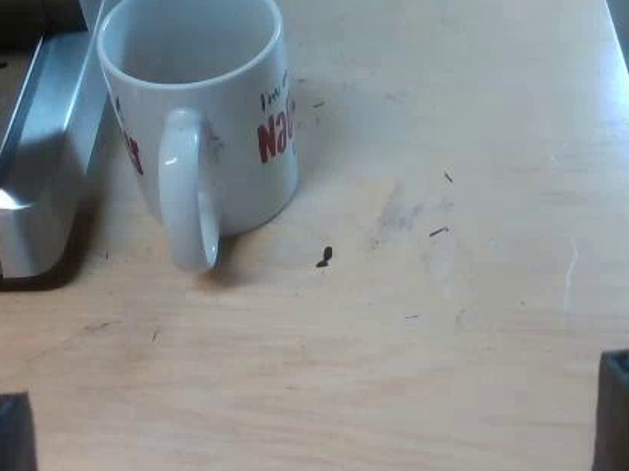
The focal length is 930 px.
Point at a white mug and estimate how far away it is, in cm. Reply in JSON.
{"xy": [189, 49], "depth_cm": 45.2}
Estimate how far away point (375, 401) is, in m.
0.387
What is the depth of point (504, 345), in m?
0.402
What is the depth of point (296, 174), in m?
0.469
